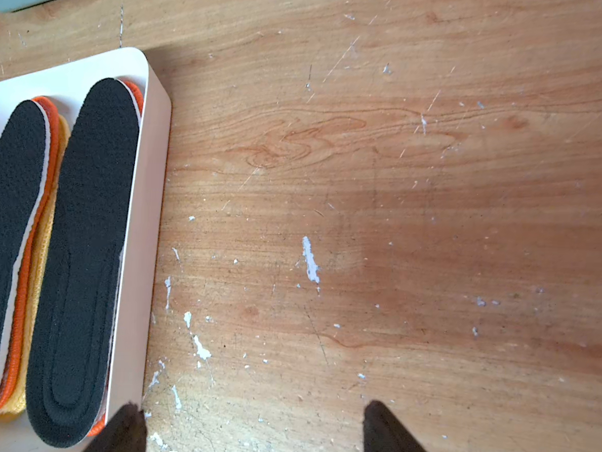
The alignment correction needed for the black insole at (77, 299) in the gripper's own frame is 121 mm to the left and 59 mm down.
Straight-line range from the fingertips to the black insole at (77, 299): 184 mm.
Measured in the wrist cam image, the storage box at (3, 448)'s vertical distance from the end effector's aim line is 143 mm down.
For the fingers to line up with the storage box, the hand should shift 170 mm to the left.
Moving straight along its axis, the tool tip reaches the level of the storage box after 81 mm.
